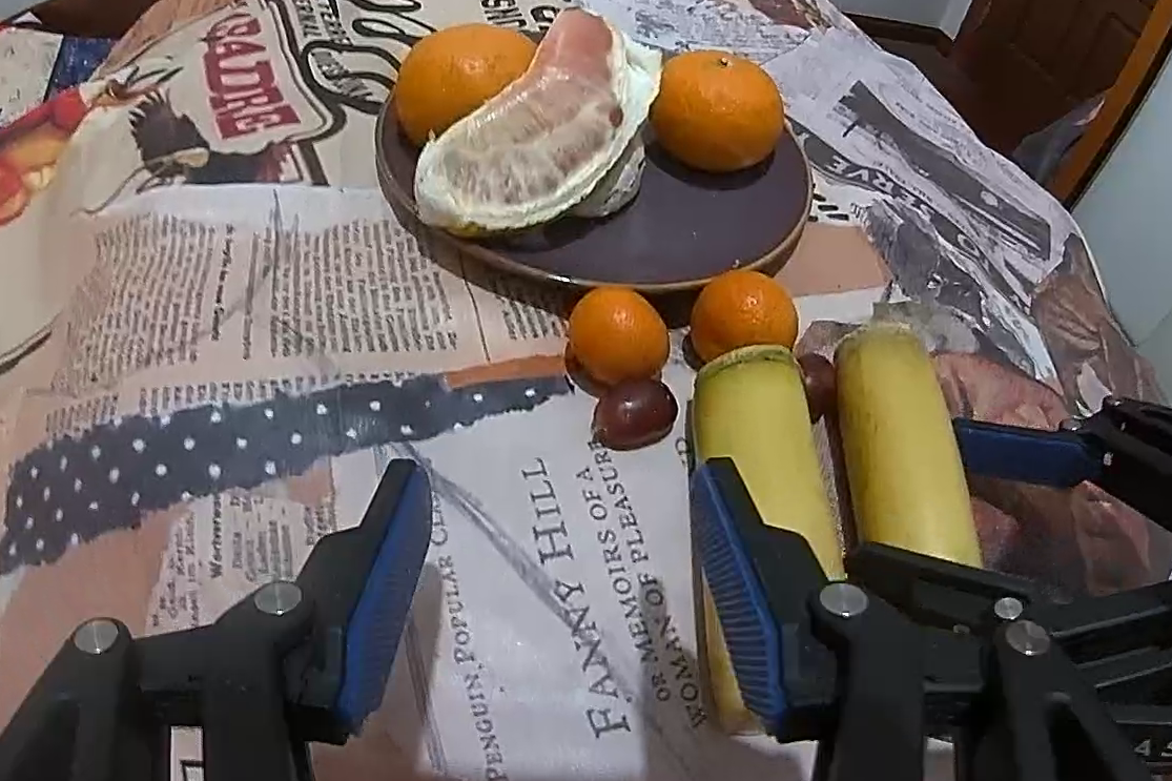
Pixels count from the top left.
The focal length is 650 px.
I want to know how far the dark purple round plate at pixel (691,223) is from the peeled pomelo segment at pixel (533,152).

~7.7cm

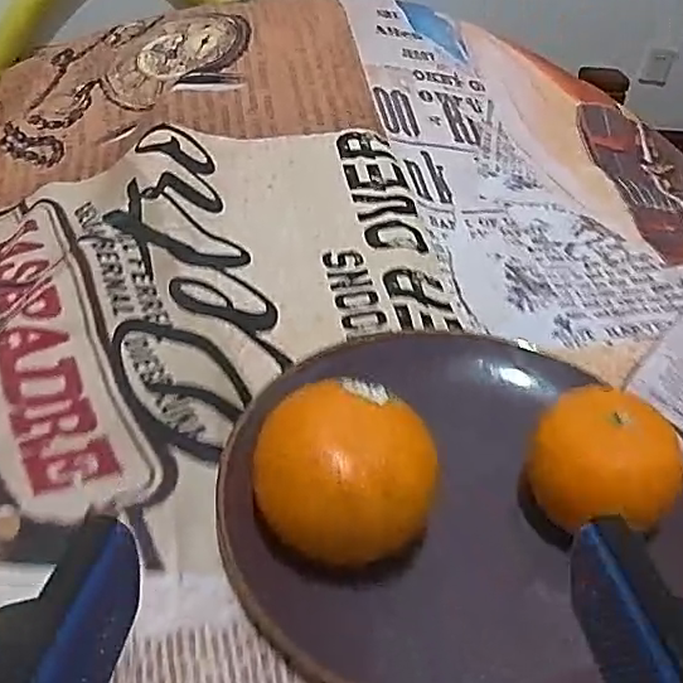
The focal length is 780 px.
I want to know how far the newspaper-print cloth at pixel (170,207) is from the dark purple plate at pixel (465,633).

~29.1cm

